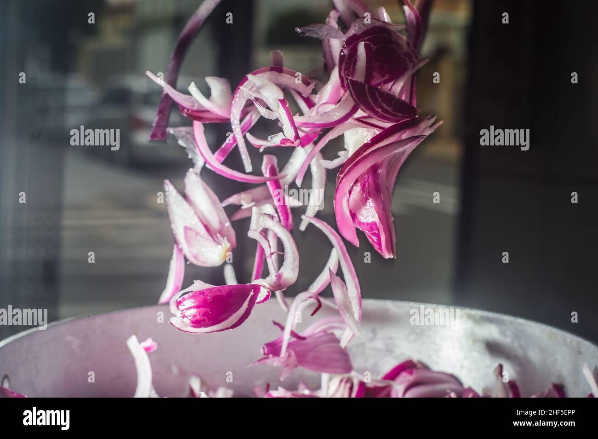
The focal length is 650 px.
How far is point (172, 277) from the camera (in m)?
0.64
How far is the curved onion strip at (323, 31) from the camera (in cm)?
54.9
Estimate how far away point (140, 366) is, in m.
0.68
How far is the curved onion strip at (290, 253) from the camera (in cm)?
57.7
